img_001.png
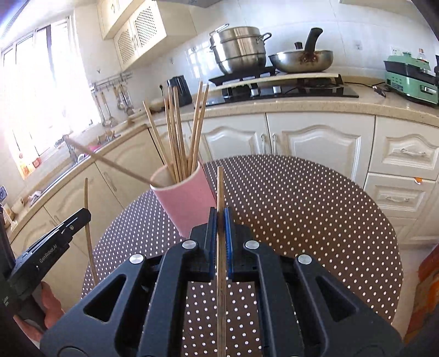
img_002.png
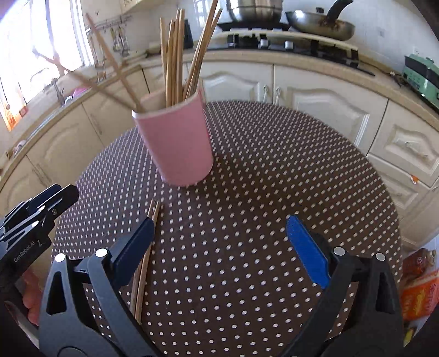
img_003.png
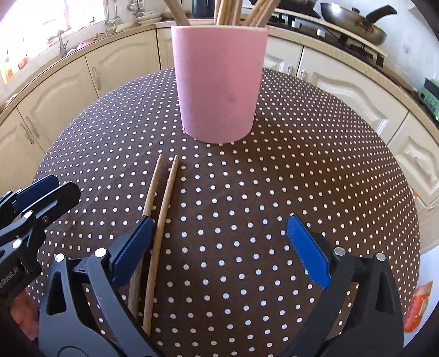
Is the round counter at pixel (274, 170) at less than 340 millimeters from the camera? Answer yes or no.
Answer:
yes
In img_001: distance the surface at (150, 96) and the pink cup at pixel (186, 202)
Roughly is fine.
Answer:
approximately 1728 millimeters
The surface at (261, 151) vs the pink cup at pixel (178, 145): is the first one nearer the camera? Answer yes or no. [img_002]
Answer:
no
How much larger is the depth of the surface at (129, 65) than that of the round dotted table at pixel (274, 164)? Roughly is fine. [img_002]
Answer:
approximately 794 millimeters
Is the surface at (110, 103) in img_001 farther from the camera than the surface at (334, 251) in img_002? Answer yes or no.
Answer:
yes
